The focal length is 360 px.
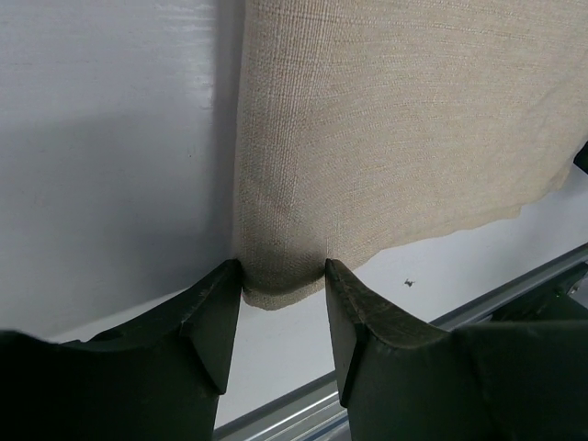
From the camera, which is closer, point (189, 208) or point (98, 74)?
point (98, 74)

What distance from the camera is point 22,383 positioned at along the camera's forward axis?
0.114 ft

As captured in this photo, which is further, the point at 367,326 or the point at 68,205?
the point at 68,205

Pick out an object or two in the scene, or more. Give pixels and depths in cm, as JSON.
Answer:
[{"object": "folded beige-tan cloth napkin", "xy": [386, 129], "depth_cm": 14.8}]

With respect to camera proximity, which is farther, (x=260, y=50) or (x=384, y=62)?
(x=384, y=62)

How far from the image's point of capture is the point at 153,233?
124mm

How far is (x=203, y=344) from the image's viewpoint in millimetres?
85

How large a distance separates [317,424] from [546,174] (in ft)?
0.894

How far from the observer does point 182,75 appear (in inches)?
3.91

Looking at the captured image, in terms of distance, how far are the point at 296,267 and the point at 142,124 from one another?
0.087 metres

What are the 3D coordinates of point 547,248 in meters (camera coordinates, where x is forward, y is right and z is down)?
(0.365, 0.257, 0.023)

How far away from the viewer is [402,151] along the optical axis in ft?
0.526

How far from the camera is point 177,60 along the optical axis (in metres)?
0.097

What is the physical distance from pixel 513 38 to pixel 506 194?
0.113m

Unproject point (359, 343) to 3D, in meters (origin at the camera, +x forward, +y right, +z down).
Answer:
(0.064, 0.011, 0.021)

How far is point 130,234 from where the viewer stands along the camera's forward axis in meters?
0.119

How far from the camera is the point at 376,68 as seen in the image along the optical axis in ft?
0.420

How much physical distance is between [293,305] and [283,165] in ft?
0.295
